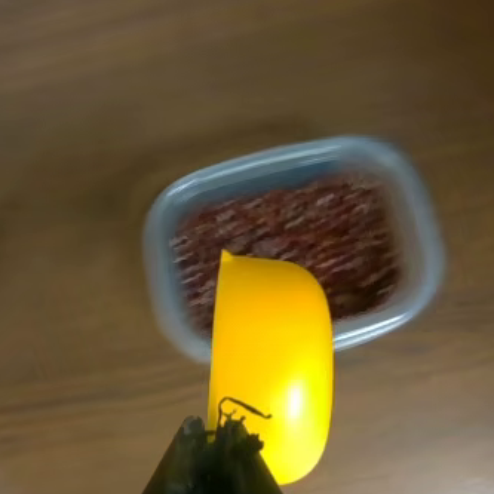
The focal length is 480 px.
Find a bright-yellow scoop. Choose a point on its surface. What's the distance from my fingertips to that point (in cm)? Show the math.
Where the fingertips would meet: at (217, 443), depth ≈ 9.5 cm
Bright-yellow scoop: at (273, 355), depth ≈ 10.9 cm
Forward = object depth - fingertip depth = 10.9 - 9.5 = 1.4 cm
Right of the fingertips ≈ 1.3 cm
Down from the fingertips ≈ -1.5 cm
Straight-line distance = √(forward² + right² + down²) = √(1.4² + 1.3² + (-1.5)²) = 2.4 cm
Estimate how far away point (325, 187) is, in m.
0.308
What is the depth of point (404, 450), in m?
0.316
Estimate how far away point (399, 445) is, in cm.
31.7
